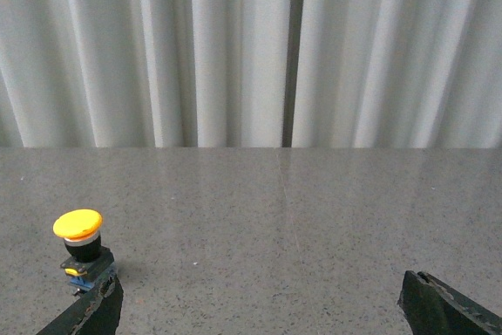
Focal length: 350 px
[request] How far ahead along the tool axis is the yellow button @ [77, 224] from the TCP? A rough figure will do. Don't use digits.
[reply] seventeen centimetres
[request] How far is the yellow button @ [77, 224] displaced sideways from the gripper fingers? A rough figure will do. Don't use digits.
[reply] left: thirteen centimetres
